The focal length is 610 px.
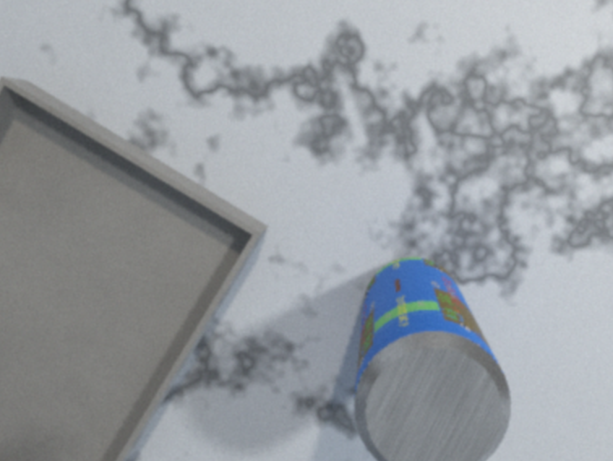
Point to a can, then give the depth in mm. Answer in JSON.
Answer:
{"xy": [427, 375], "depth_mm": 197}

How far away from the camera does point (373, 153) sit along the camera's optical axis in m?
0.32

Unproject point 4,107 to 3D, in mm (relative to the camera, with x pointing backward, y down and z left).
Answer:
(-327, -62, 150)

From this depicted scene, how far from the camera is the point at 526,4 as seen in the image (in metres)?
0.30

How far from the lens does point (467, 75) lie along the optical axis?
1.012ft

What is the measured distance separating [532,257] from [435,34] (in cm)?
13.0

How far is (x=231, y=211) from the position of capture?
0.32 meters

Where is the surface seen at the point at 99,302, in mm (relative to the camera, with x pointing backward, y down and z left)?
(-348, 39, 109)

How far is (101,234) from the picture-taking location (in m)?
0.34

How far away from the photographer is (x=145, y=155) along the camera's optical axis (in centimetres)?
32.8

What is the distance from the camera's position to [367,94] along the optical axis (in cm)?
31.6

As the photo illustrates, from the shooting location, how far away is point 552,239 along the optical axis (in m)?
0.32

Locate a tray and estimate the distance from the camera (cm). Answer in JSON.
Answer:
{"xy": [44, 315], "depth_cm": 35.2}
